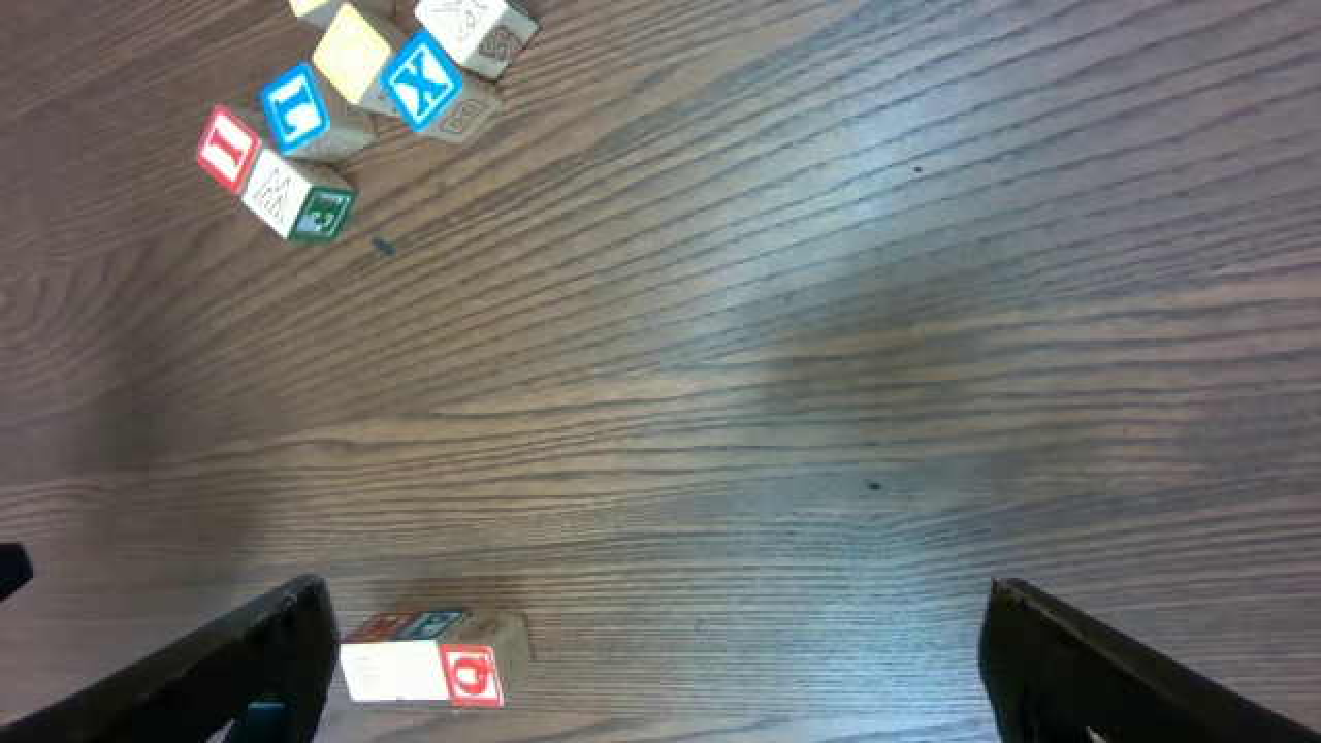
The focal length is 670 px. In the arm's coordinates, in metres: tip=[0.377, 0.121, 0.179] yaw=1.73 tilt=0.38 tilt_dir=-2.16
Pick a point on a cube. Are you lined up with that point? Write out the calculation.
Cube: at (446, 102)
Spot straight below the gripper: (788, 380)
Gap right in the picture ≈ -0.134 m
Gap up in the picture ≈ 0.109 m
Picture right, in the arm's axes = (cos(yaw), sin(yaw)) = (cos(1.73), sin(1.73)) = (-0.159, 0.987)
Picture up, in the arm's axes = (-sin(yaw), cos(yaw)) = (-0.987, -0.159)
Move = gap right * picture right + gap up * picture up = -0.134 * (-0.159, 0.987) + 0.109 * (-0.987, -0.159) = (-0.086, -0.150) m
New position = tip + move = (0.377, 0.121) + (-0.086, -0.150) = (0.291, -0.029) m
Length of the move = sqrt((-0.086)^2 + (-0.150)^2) = 0.173 m
Lined up (within 0.02 m)? 0.173 >= 0.02, so no
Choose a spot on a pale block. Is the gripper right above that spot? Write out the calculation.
Pale block: at (360, 44)
Spot straight below the gripper: (788, 380)
Gap right in the picture ≈ -0.174 m
Gap up in the picture ≈ 0.134 m
Picture right, in the arm's axes = (cos(yaw), sin(yaw)) = (cos(1.73), sin(1.73)) = (-0.159, 0.987)
Picture up, in the arm's axes = (-sin(yaw), cos(yaw)) = (-0.987, -0.159)
Move = gap right * picture right + gap up * picture up = -0.174 * (-0.159, 0.987) + 0.134 * (-0.987, -0.159) = (-0.105, -0.193) m
New position = tip + move = (0.377, 0.121) + (-0.105, -0.193) = (0.272, -0.072) m
Length of the move = sqrt((-0.105)^2 + (-0.193)^2) = 0.220 m
Lined up (within 0.02 m)? 0.220 >= 0.02, so no
